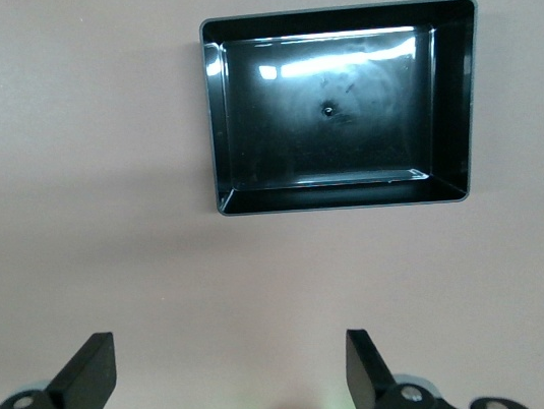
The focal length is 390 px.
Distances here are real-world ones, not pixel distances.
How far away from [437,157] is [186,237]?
398 mm

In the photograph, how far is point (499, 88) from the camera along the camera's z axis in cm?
56.4

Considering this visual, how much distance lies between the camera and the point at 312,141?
58.6cm

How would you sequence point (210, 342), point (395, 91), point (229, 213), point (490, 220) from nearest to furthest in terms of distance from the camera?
point (229, 213), point (395, 91), point (490, 220), point (210, 342)

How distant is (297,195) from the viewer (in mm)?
575

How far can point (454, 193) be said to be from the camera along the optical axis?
0.523 m

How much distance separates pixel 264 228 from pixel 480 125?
35.1cm

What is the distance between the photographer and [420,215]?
611mm

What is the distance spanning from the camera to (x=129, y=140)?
58.7 cm

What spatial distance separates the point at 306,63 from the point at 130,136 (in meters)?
0.283

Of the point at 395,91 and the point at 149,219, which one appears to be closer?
the point at 395,91

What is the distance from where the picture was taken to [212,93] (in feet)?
1.738

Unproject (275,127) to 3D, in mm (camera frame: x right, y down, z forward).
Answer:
(4, -114, 581)

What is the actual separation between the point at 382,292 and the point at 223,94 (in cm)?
39.9

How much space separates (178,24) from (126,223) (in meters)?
0.311

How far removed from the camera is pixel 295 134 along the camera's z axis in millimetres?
583

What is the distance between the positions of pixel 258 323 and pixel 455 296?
32.0 cm

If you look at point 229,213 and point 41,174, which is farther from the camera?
point 41,174

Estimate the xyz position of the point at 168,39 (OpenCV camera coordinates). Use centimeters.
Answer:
(-14.9, -23.7, 55.1)

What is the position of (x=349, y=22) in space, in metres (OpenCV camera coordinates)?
(0.101, -0.237, 0.510)

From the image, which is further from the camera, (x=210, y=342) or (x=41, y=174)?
(x=210, y=342)

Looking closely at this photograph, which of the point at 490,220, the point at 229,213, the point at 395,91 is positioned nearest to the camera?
the point at 229,213

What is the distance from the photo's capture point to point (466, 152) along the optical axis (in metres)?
0.506
